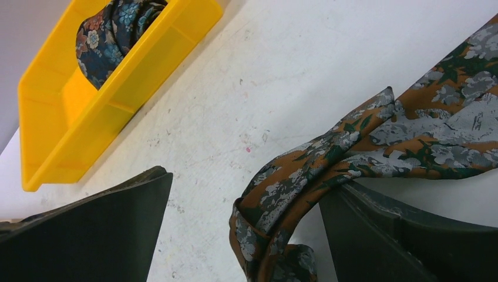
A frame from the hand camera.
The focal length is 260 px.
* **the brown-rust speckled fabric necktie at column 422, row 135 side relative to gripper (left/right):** right
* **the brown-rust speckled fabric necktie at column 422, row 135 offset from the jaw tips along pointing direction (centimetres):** 2.7
